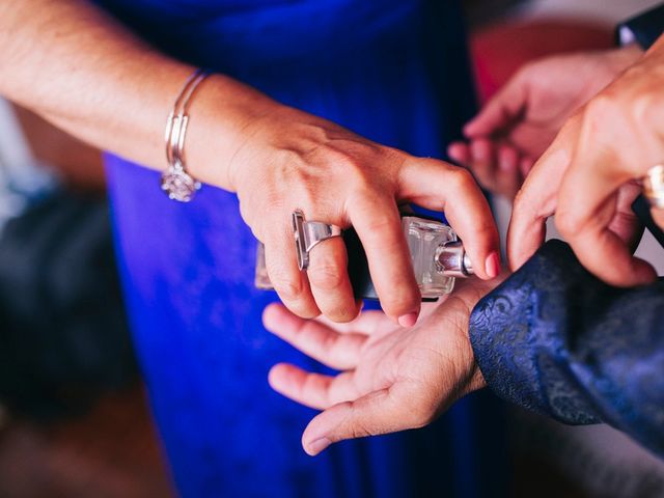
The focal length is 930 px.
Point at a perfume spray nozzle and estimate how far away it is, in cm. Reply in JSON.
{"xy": [453, 259], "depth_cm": 50.4}
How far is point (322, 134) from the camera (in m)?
0.508
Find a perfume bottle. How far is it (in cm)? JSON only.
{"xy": [423, 250], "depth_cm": 50.5}
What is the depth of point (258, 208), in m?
0.499
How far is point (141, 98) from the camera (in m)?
0.552
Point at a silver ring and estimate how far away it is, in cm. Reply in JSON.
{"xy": [309, 236], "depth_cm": 47.6}
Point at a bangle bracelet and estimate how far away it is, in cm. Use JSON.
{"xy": [176, 143], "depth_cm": 54.6}
